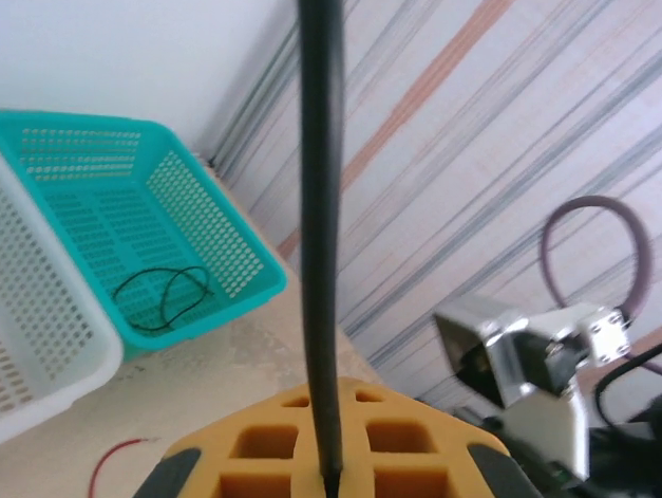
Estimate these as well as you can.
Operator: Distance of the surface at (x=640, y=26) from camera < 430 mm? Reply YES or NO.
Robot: NO
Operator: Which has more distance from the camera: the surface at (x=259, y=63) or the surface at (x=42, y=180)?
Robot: The surface at (x=259, y=63)
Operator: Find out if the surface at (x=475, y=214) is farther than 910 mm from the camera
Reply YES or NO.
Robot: NO
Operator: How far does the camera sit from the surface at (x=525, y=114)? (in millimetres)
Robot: ~626 mm
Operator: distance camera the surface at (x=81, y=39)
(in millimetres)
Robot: ~564 mm
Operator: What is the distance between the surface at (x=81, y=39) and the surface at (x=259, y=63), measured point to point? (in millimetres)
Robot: ~337 mm
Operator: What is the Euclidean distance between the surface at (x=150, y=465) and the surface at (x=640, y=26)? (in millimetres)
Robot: ~804 mm
